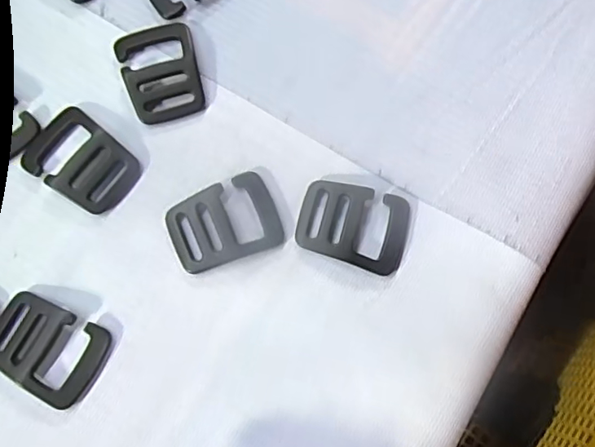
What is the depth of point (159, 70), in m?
0.223
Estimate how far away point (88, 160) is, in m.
0.214
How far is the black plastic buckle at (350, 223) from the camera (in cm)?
21.6
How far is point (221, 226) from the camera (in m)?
0.211
